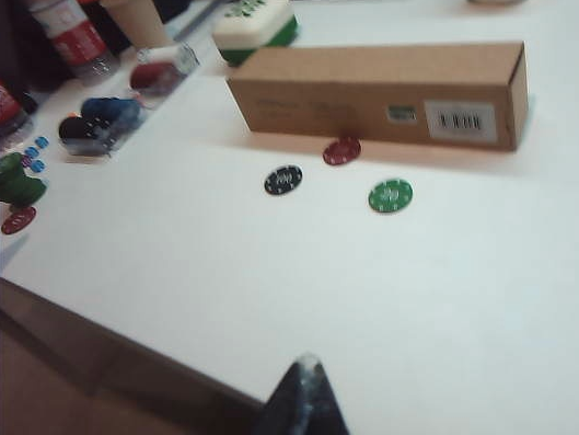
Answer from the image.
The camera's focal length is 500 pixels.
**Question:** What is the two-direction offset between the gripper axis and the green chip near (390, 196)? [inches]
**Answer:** right 1.4 inches and down 6.3 inches

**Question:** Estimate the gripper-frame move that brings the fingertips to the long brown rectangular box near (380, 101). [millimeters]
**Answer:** right 26 millimeters, down 100 millimeters and forward 354 millimeters

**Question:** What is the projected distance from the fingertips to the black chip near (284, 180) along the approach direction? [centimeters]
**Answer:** roughly 34.1 centimeters

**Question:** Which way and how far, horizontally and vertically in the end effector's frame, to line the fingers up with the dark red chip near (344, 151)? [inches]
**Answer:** left 0.3 inches and down 6.2 inches

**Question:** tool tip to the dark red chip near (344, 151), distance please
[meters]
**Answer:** roughly 0.394 meters

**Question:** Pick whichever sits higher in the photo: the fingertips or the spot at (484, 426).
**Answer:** the fingertips

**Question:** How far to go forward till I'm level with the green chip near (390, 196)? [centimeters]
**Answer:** roughly 28.8 centimeters

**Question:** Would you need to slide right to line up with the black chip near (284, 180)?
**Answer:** no

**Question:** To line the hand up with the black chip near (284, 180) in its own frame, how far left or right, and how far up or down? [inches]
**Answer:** left 2.6 inches and down 7.0 inches

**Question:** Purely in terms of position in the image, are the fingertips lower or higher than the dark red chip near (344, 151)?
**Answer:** lower

